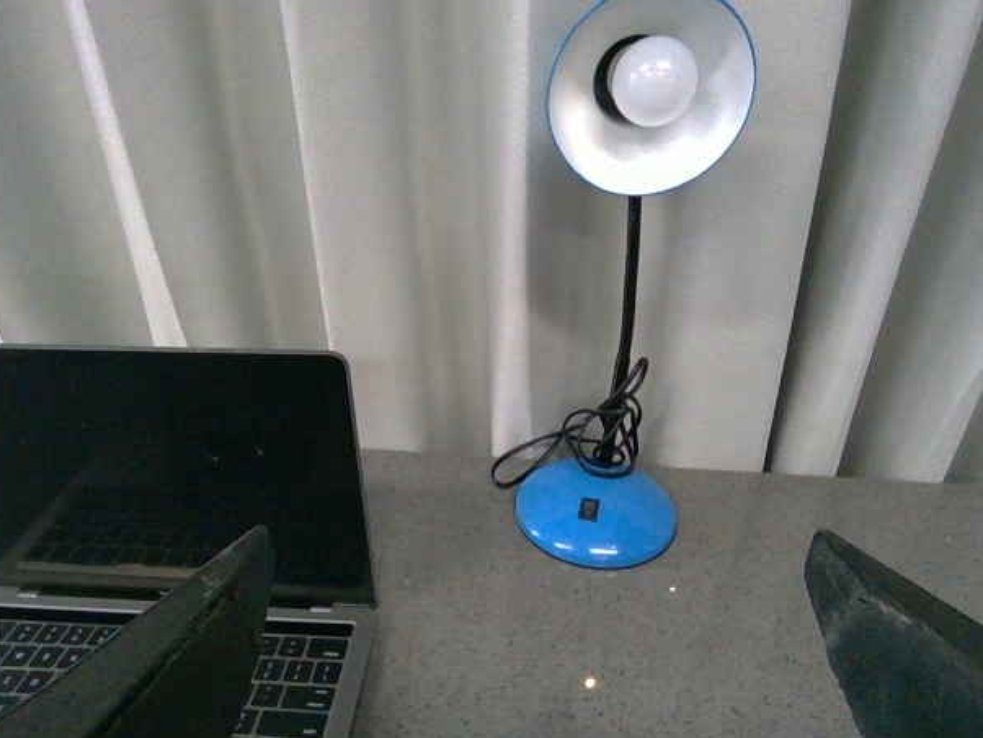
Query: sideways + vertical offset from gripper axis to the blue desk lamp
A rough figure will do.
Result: Right: 4 in / up: 2 in
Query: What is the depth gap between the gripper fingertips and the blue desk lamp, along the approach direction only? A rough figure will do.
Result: 13 in
